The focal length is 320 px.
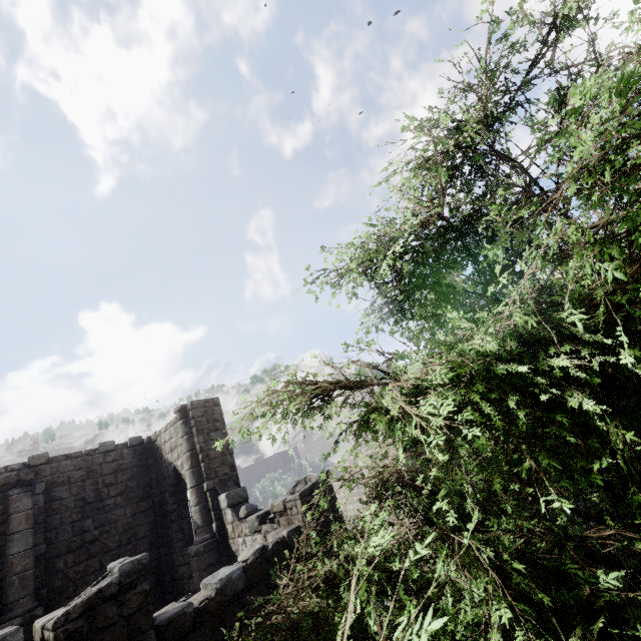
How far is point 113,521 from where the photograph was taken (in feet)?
43.2

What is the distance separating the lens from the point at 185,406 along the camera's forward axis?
41.5 feet

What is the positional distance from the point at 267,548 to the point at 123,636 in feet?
10.6

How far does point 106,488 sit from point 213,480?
221 inches

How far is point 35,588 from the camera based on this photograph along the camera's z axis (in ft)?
35.3

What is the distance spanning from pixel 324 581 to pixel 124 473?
13.2m

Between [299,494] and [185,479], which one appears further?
[185,479]

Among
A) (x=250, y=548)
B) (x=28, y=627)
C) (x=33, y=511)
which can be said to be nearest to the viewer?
(x=250, y=548)

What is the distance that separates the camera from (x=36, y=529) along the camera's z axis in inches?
450

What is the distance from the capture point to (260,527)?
384 inches

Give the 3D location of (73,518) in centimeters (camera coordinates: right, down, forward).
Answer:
(-957, 767, 1243)

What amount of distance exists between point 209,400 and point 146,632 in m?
8.30

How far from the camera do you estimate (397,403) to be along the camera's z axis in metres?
2.43

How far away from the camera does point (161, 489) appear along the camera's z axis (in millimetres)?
14336

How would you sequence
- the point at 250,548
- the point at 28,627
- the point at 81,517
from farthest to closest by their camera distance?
the point at 81,517 → the point at 28,627 → the point at 250,548

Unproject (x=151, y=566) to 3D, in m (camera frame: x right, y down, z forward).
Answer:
(-6.99, 10.18, 13.27)

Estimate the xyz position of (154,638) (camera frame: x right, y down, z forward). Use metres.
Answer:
(-2.75, 5.27, 5.31)

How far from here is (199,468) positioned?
11.9m

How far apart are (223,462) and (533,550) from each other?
10935 millimetres

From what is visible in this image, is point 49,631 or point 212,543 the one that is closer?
point 49,631

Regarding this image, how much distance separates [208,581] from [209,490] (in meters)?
4.91

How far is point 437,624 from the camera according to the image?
1.24 meters

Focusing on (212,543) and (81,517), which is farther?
(81,517)
